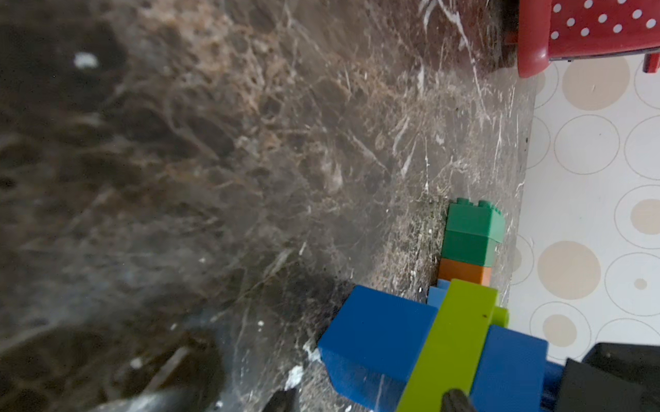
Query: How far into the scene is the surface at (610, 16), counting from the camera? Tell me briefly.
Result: 0.275 metres, roughly.
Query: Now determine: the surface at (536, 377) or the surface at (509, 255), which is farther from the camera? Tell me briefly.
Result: The surface at (509, 255).
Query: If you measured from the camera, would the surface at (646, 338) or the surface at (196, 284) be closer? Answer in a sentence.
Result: The surface at (196, 284) is nearer.
